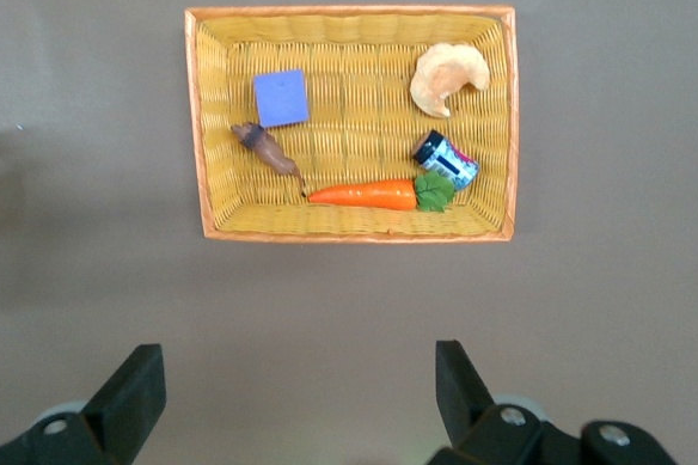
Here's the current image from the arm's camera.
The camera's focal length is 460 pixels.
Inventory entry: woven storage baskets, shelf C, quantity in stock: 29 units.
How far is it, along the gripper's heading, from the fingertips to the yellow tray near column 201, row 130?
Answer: Moving straight along its axis, the tool tip reaches the level of the yellow tray near column 201, row 130 after 41.7 cm.
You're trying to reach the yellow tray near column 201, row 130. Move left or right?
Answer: The side of the gripper that the yellow tray near column 201, row 130 is on is the left.
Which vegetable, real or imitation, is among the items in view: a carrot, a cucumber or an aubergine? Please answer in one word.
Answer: Carrot
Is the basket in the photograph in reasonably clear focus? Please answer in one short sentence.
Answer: Yes, the basket and its contents are reasonably clear.
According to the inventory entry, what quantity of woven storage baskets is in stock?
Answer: 29 units
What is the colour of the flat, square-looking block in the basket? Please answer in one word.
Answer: Blue
